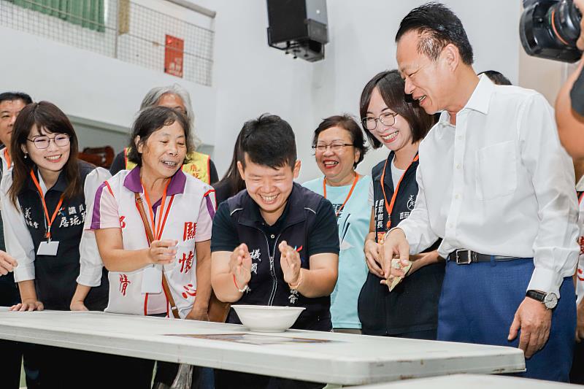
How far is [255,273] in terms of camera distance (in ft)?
6.57

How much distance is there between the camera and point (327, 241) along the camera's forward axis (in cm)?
201

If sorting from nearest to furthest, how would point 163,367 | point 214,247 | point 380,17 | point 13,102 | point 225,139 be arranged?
point 163,367 < point 214,247 < point 13,102 < point 380,17 < point 225,139

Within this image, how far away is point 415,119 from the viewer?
92.0 inches

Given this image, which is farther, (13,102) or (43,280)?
(13,102)

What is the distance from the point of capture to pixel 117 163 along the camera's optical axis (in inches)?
117

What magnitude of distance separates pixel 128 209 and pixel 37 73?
149 inches

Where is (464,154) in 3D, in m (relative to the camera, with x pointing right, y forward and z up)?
(0.48, 1.76, 0.11)

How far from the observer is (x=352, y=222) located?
105 inches

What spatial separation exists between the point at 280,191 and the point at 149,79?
4.82m

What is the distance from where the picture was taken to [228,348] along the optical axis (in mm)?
1169

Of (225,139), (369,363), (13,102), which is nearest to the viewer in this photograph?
(369,363)

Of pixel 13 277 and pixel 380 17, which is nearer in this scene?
pixel 13 277

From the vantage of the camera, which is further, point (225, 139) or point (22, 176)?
point (225, 139)

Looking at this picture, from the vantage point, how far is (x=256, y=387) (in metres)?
1.83

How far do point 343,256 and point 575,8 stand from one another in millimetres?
1680

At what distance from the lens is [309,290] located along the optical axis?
186 cm

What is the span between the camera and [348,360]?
1.03 meters

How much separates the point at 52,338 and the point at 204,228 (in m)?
0.94

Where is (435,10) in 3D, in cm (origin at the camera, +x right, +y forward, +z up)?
(41, 184, 53)

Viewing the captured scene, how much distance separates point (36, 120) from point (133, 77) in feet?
12.6

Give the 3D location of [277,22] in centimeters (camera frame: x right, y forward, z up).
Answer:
(-13, 565, 151)

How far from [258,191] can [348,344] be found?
2.54ft
